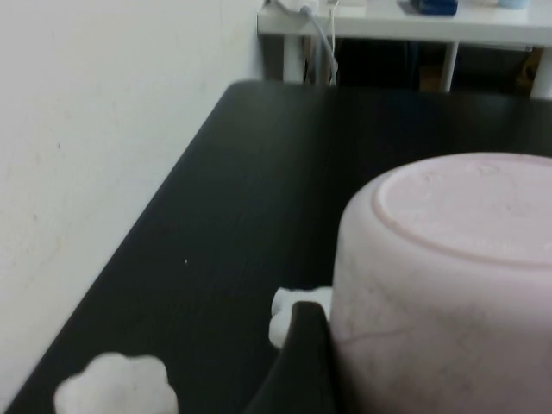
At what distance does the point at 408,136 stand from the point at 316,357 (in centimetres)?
64.6

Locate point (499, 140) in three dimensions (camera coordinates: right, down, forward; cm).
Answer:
(28.8, -9.4, 68.8)

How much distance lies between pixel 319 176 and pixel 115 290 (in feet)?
0.89

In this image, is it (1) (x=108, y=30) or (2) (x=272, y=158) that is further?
(2) (x=272, y=158)

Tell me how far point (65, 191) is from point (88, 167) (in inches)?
1.25

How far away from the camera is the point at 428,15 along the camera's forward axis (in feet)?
3.07

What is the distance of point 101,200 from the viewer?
0.43 m

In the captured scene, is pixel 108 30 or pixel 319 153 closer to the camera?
pixel 108 30

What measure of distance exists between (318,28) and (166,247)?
0.60 meters

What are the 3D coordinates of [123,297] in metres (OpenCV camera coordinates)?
(-0.123, 0.068, 0.421)

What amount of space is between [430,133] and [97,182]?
46.2 centimetres

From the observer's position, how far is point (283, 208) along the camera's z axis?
0.54m

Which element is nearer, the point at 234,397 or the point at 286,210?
the point at 234,397

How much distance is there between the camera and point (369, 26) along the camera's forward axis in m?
0.93

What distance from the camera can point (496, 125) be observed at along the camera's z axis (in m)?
0.73

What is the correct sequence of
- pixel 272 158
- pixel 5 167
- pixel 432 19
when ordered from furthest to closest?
1. pixel 432 19
2. pixel 272 158
3. pixel 5 167

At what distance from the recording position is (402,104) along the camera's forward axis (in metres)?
0.81

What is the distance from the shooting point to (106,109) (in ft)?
1.38

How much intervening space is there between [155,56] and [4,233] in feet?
0.81

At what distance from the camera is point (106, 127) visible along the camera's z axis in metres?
0.42

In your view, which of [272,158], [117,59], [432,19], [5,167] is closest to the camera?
[5,167]

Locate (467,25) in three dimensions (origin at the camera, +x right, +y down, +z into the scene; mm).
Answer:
(326, -323, 913)

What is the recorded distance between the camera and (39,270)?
36.3 centimetres
